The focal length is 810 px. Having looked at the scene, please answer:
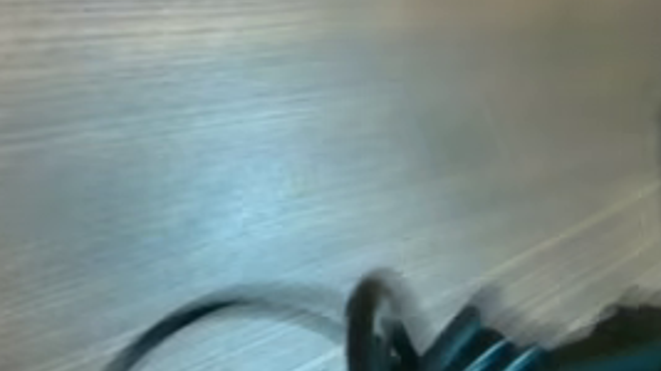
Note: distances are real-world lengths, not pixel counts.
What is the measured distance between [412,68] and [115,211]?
0.155 meters

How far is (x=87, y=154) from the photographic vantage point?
24.6 cm

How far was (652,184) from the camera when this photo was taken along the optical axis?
519mm

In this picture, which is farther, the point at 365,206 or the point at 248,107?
the point at 365,206

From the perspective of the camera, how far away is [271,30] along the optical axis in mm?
298

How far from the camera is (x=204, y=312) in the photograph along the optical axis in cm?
27.0

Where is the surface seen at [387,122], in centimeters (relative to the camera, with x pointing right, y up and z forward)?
(2.5, 2.6, 33.9)

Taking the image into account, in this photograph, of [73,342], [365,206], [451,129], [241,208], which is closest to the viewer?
[73,342]

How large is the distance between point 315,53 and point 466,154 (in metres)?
0.102

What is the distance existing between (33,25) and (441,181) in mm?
189

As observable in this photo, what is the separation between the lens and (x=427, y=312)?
13.79 inches

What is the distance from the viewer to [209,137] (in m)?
0.276

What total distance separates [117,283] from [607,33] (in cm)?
35.3

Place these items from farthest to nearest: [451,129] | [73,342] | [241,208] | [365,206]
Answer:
1. [451,129]
2. [365,206]
3. [241,208]
4. [73,342]

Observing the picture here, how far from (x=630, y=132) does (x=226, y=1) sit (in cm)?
31.3

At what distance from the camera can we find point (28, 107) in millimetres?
235

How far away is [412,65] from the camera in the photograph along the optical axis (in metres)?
0.353

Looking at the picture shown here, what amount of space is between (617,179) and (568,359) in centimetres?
34.6

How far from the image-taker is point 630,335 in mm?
171

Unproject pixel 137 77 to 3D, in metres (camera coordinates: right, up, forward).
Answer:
(-0.060, 0.034, 0.259)

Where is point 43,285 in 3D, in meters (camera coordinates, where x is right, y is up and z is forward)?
(-0.081, -0.029, 0.234)

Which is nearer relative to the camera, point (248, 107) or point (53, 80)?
point (53, 80)

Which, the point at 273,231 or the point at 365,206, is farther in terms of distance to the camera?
the point at 365,206
